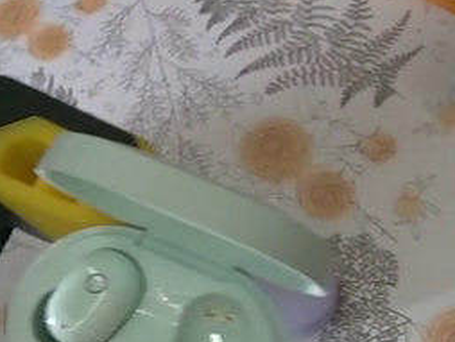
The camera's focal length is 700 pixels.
Query: Would turning the camera right swing it away from or toward the earbud at (99, 294)?
1. toward 2. away from
Result: 2
Query: Does the earbud at (99, 294) come before or after the image centre in a right-to-left scan?
1. before 2. after
Result: 2
